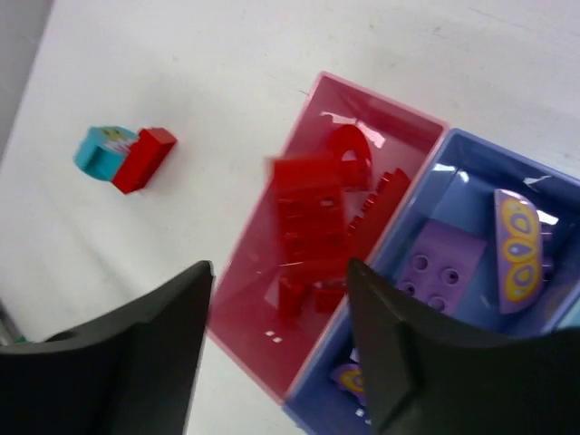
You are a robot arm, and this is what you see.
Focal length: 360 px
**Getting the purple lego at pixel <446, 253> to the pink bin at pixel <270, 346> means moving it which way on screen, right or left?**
Left

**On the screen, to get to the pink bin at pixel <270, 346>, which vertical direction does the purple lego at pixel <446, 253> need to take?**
Down

